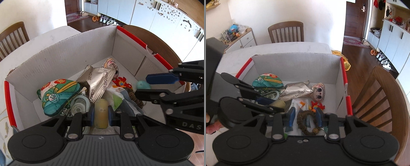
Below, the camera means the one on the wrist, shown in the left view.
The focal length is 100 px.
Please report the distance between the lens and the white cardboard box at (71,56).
Around 200 millimetres.
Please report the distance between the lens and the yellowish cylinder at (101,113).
Around 143 millimetres.
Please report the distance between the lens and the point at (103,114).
Around 143 millimetres.
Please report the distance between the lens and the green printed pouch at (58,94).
Around 135 millimetres.
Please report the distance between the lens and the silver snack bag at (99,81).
Around 186 millimetres.
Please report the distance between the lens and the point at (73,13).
Around 2254 millimetres.
